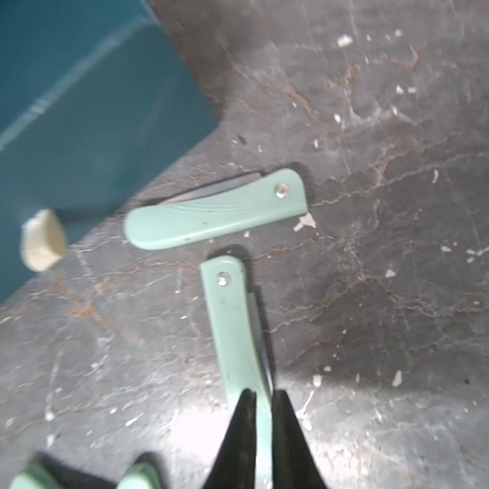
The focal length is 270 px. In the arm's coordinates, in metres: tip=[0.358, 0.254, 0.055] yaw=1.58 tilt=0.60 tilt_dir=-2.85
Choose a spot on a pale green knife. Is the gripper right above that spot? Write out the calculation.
Pale green knife: pixel (249, 201)
Where the gripper would land: (283, 364)
Gap right in the picture ≈ -0.016 m
Gap up in the picture ≈ 0.075 m
Picture right, in the arm's axes = (cos(yaw), sin(yaw)) = (cos(1.58), sin(1.58)) = (-0.009, 1.000)
Picture up, in the arm's axes = (-sin(yaw), cos(yaw)) = (-1.000, -0.009)
Move = gap right × picture right + gap up × picture up = -0.016 × (-0.009, 1.000) + 0.075 × (-1.000, -0.009) = (-0.075, -0.017) m
Goal = tip + move = (0.358, 0.254) + (-0.075, -0.017) = (0.283, 0.237) m
Length of the move = √((-0.075)² + (-0.017)²) = 0.077 m
Lined up (within 0.02 m)? 0.077 ≥ 0.02, so no
